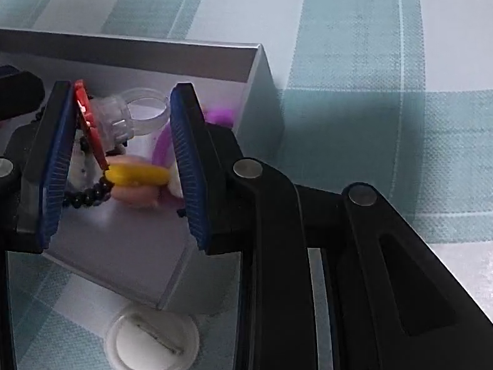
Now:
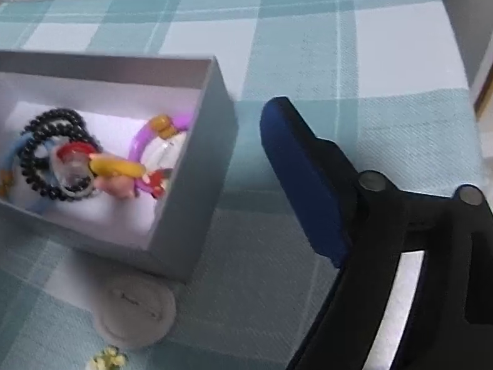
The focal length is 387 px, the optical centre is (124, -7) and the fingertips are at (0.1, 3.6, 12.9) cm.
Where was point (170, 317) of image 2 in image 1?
[192, 353]
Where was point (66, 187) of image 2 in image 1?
[79, 191]
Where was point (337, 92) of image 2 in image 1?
[400, 84]
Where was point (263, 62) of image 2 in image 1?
[311, 41]
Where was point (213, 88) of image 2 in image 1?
[259, 81]
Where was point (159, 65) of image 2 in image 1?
[196, 52]
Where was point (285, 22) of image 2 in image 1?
out of view
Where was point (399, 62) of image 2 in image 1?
[469, 49]
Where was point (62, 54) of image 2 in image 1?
[73, 35]
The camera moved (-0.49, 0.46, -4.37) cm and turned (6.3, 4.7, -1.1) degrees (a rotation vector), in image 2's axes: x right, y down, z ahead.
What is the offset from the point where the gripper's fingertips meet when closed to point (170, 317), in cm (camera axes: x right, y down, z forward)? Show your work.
In image 1: (192, 353)
Lens distortion: too large to triangulate
Estimated depth ~ 13.0 cm
Right of the camera ~ 2.1 cm
Down from the camera ~ 14.9 cm
From the fingertips = (right, down, depth) - fingertips = (2.1, 14.9, 13.0) - (0.1, 3.6, 12.9) = (2.0, 11.3, 0.1) cm
Between the fingers? no
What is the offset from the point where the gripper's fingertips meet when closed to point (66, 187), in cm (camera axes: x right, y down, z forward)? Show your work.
In image 1: (79, 191)
Lens distortion: significant, but it mostly cancels in the depth
Without the rotation = (79, 191) rotated by (-6.3, -4.7, 1.1) degrees = (38, 250)
Parallax in y = 250 - 187 = 63 px
Pixels from centre = 250 - (-7) = 257 px
Depth = (focal length * move down - pixels from centre * move ahead) / parallax = (387 * 0.46 - 257 * (-4.37)) / 63 = (178.02 - (-1123.09)) / 63 = 1301.11 / 63 = 20.7 cm
Right of the camera ~ -3.4 cm
Down from the camera ~ 11.5 cm
From the fingertips = (right, down, depth) - fingertips = (-3.4, 11.5, 20.7) - (0.1, 3.6, 12.9) = (-3.5, 7.9, 7.8) cm
Between the fingers? no
